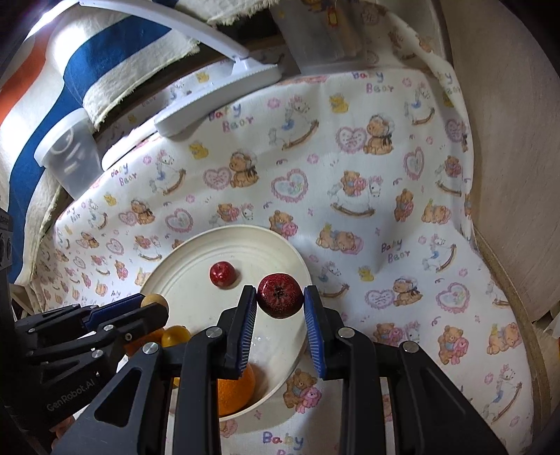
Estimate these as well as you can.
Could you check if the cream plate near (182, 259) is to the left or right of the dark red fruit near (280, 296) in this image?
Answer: left
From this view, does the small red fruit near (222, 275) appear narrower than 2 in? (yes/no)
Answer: yes
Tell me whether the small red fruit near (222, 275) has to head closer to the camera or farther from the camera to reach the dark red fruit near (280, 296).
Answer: closer
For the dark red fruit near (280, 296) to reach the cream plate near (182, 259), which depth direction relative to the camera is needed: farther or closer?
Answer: farther
